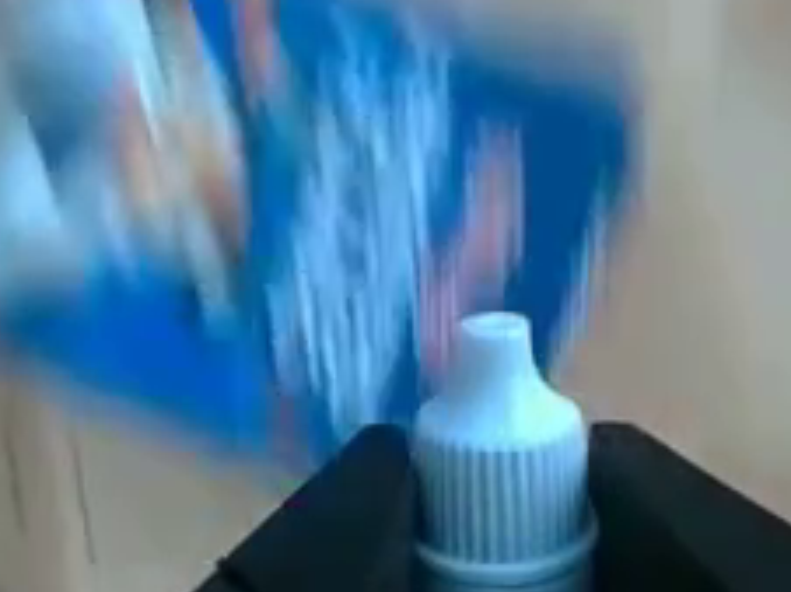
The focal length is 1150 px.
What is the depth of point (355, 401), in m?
0.164
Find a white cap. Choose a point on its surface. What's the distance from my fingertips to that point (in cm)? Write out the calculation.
Where the fingertips would meet: pixel (526, 486), depth ≈ 10.9 cm
White cap: pixel (502, 439), depth ≈ 9.2 cm
Ahead = object depth - fingertip depth = 9.2 - 10.9 = -1.7 cm
Right of the fingertips ≈ -0.4 cm
Down from the fingertips ≈ -0.7 cm
Total distance = sqrt(ahead^2 + right^2 + down^2) = sqrt((-1.7)^2 + (-0.4)^2 + (-0.7)^2) = 1.9 cm
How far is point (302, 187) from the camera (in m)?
0.170
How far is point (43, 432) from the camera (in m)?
0.211
